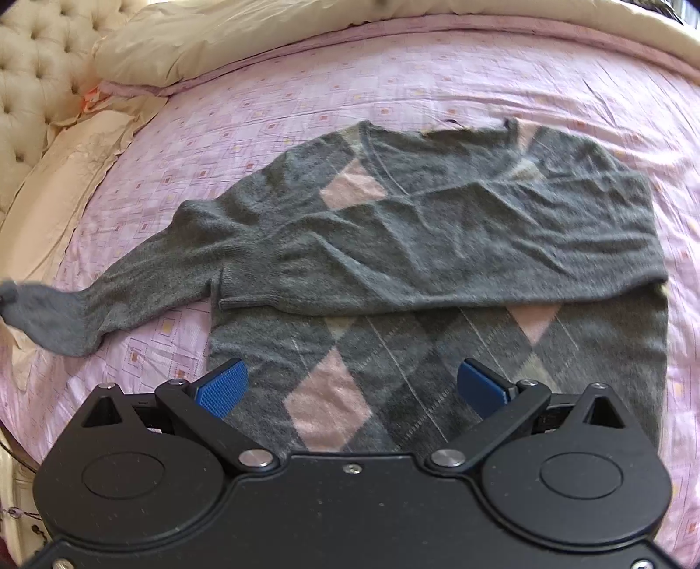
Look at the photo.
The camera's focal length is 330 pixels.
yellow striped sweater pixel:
yellow striped sweater not found
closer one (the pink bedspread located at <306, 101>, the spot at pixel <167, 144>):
the pink bedspread located at <306, 101>
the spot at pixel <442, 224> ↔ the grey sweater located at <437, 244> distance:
21mm
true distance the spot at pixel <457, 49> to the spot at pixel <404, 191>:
339mm
